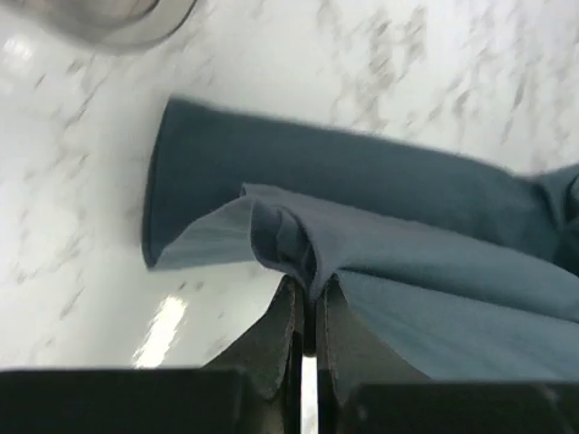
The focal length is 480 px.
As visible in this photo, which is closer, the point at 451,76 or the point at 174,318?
the point at 174,318

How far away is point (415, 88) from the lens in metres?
0.42

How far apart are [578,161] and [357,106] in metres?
0.33

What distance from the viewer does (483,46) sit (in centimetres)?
46.5

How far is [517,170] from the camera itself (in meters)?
0.49

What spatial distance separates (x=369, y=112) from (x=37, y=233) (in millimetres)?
261

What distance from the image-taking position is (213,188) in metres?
0.33

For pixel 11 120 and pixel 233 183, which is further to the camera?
pixel 233 183

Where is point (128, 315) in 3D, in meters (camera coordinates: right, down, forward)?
(-0.102, 0.063, 0.308)

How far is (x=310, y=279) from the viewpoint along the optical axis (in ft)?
0.44

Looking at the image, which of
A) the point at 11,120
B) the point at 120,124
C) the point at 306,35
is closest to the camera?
the point at 11,120

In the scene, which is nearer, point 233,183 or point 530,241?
point 233,183

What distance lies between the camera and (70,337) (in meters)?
0.29

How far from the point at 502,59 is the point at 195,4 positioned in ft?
1.06

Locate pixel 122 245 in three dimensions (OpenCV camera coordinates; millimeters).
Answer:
(-105, 18, 306)

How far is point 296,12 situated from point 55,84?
0.588ft

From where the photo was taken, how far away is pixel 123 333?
12.07 inches

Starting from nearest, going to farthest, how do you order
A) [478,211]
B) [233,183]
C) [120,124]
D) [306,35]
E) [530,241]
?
1. [120,124]
2. [233,183]
3. [306,35]
4. [478,211]
5. [530,241]

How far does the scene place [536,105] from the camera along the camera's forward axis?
0.51m

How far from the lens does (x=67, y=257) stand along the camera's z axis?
0.953ft

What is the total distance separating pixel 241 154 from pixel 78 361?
0.17 m

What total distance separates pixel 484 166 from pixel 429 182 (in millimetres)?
79

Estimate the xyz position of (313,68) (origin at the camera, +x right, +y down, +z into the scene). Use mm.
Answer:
(19, -115, 371)
